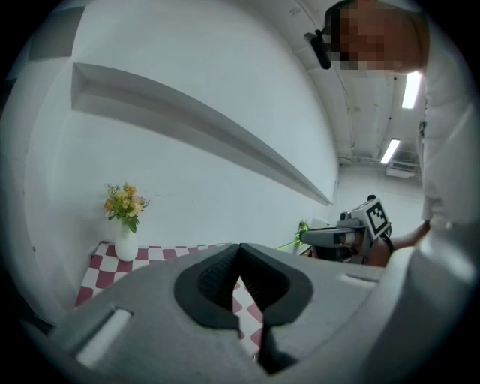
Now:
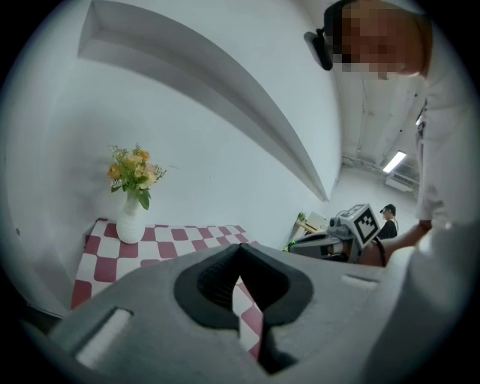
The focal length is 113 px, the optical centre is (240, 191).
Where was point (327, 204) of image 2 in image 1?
[331, 207]
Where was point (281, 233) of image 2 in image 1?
[283, 245]
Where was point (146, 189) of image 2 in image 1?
[134, 216]
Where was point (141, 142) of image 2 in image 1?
[128, 179]
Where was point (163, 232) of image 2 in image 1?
[155, 252]
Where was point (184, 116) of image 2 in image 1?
[162, 152]
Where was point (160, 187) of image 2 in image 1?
[149, 214]
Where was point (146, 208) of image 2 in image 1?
[134, 231]
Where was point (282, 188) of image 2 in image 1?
[273, 201]
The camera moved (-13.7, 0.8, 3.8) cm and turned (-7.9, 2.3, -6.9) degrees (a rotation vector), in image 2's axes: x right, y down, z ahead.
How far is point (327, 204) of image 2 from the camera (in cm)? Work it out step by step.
In image 1: (331, 207)
Lens distortion: too large to triangulate
Estimated depth ≈ 390.6 cm
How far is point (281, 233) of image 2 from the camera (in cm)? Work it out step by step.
In image 1: (283, 245)
Lens distortion: too large to triangulate
Estimated depth ≈ 155.5 cm
